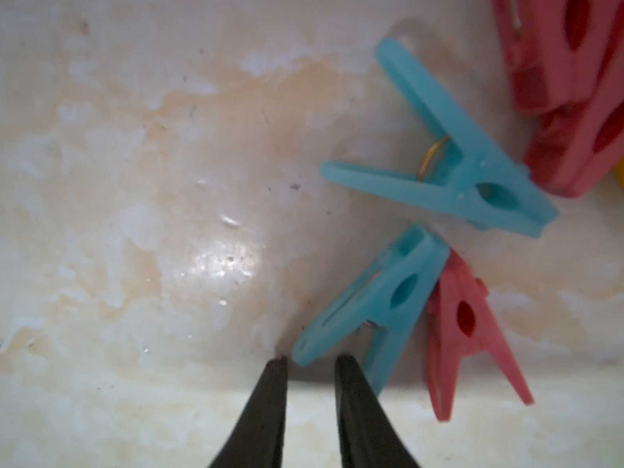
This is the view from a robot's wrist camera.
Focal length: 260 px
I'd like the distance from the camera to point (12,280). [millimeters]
That's 93mm.
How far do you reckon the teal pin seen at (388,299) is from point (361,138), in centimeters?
Around 4.3cm.
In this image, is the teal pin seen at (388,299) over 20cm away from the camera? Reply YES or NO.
NO.
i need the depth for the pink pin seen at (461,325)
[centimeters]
Roughly 7.8cm.
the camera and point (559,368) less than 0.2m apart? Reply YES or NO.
YES.
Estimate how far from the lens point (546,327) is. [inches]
I'd estimate 3.5in.
